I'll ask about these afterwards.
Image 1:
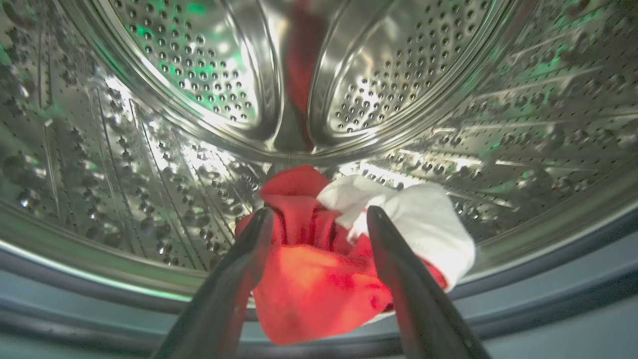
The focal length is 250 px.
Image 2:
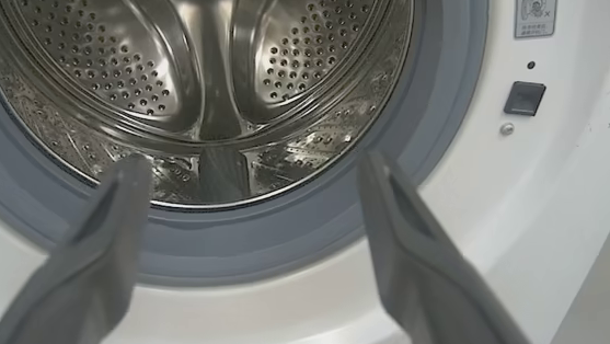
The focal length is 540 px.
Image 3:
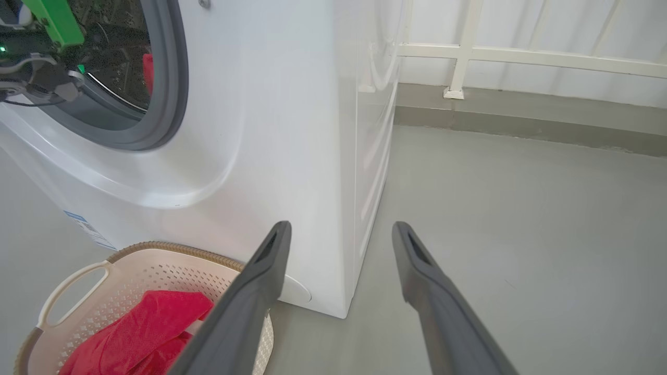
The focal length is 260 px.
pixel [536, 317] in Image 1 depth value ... 19.6 centimeters
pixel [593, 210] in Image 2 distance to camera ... 38.1 centimeters
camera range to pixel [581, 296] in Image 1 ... 17.6 centimeters
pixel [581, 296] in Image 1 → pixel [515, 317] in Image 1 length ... 5.4 centimeters
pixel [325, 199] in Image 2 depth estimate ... 38.2 centimeters
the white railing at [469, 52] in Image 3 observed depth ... 77.3 centimeters
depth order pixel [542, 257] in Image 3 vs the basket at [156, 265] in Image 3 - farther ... Pixel [542, 257] in Image 3
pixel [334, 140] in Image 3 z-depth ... 18.1 centimeters
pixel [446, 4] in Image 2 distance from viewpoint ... 29.3 centimeters
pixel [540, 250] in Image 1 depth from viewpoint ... 19.9 centimeters
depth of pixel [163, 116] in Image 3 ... 24.2 centimeters
